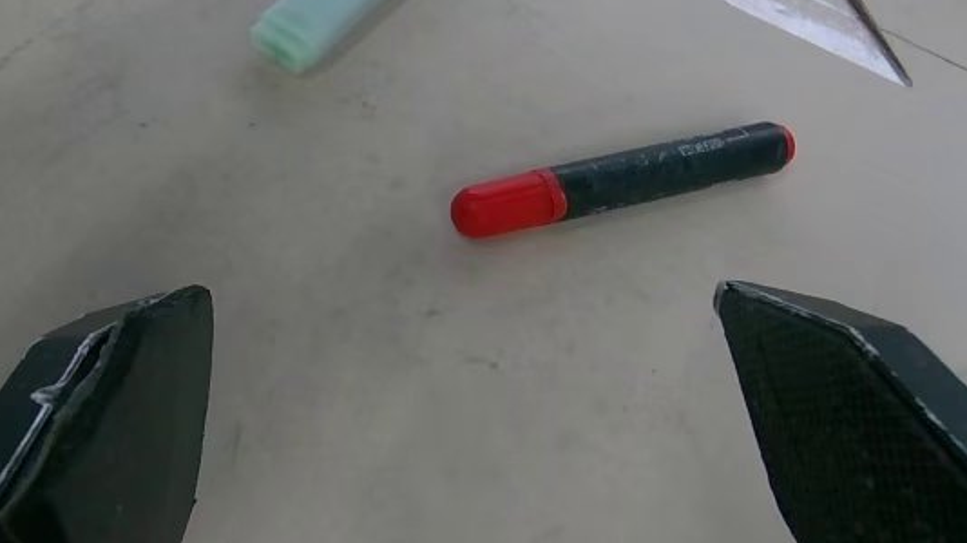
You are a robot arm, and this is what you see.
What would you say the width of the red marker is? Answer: About 1.6 cm
